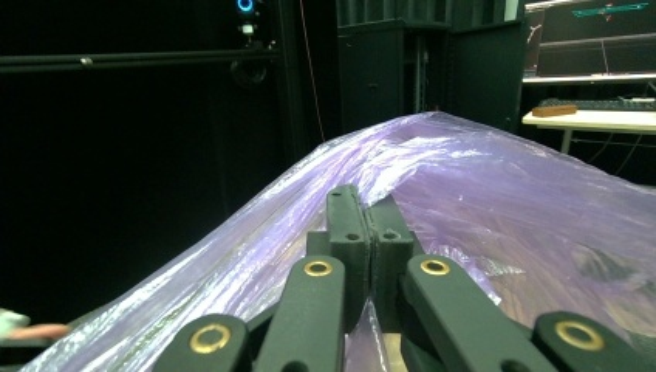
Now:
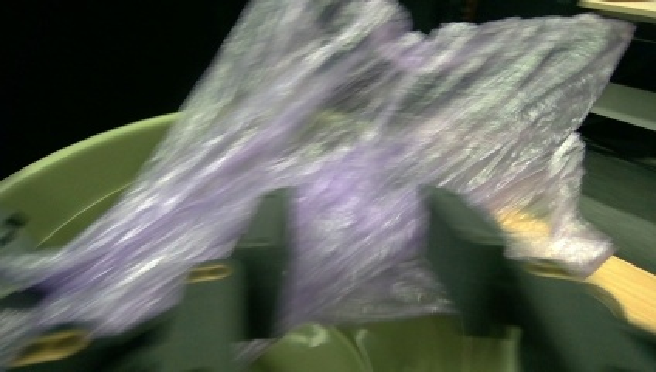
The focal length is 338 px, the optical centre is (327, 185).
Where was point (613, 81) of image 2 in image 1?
hidden
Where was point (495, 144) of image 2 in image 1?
hidden
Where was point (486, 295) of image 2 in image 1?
on the gripper
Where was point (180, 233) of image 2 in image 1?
out of view
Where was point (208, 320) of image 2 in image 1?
on the gripper
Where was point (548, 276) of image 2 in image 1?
on the gripper
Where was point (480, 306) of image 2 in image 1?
on the gripper
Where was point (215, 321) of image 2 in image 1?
on the gripper
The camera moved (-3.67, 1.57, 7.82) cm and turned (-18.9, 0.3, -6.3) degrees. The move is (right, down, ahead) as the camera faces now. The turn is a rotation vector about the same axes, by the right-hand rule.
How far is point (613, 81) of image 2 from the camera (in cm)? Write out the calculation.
Same point in image 1: hidden, so can't triangulate
Depth by eye ≈ 154.4 cm
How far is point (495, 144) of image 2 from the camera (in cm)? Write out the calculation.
Same point in image 1: hidden, so can't triangulate
Depth by eye ≈ 11.3 cm
